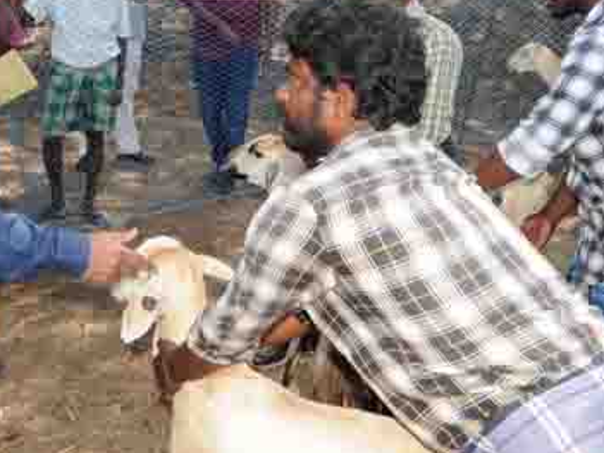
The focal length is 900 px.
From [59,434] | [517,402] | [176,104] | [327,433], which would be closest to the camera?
[517,402]

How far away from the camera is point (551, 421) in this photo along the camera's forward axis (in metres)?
1.66

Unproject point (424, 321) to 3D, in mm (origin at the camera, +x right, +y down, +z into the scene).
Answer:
(216, 170, 1707)

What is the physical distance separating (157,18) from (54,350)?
297 cm

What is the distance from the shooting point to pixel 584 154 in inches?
108

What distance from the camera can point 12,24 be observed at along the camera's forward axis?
15.0 ft

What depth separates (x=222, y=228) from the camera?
6487mm

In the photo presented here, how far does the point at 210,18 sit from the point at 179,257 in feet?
13.7

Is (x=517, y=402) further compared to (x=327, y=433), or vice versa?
(x=327, y=433)

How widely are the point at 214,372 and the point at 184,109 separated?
628 centimetres

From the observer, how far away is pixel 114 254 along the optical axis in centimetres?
238

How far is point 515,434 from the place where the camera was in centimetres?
166

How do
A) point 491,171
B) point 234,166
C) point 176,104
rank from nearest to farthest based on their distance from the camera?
point 491,171 → point 234,166 → point 176,104

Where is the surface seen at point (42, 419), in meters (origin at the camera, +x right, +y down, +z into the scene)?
(-1.22, 0.91, 4.19)

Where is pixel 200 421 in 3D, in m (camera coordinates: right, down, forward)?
(-0.28, 0.53, 2.50)

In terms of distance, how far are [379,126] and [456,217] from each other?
0.24 metres

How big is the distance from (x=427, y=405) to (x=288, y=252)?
1.28 feet

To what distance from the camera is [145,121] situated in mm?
8499

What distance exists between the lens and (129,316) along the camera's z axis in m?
2.51

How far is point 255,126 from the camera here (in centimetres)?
782

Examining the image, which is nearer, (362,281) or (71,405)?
(362,281)

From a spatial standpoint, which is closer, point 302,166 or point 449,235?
point 449,235

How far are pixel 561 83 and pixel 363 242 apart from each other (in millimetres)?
1199
